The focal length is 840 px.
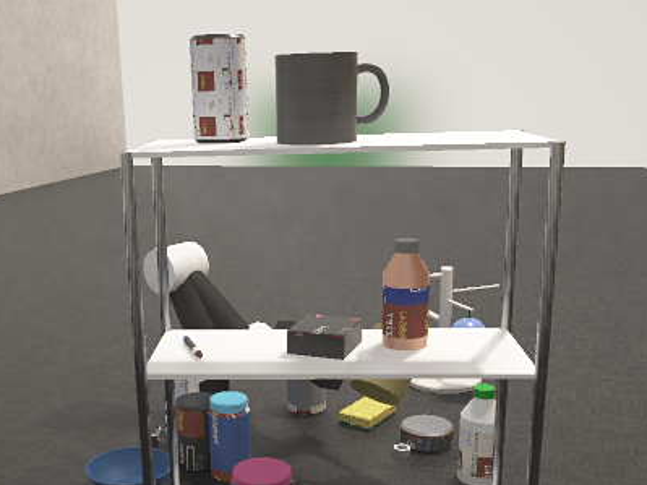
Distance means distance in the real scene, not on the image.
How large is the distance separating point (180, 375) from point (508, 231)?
45.8 centimetres

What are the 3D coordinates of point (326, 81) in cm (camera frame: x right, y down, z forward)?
(0.2, -17.1, 92.9)

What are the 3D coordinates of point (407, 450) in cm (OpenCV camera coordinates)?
(13.4, 33.1, 132.5)

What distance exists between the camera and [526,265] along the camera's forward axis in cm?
270.6

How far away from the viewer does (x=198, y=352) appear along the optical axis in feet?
3.291

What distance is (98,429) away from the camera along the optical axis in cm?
142.8

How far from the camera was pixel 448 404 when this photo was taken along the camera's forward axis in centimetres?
155.2

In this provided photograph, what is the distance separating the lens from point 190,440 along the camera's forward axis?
4.104 ft

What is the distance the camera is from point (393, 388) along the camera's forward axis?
3.848ft

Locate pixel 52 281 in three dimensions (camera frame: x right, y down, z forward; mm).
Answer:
(-846, 119, 2545)

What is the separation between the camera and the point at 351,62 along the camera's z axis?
0.944 meters

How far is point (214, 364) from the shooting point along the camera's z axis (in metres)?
0.986

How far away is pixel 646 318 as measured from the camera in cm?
210.8
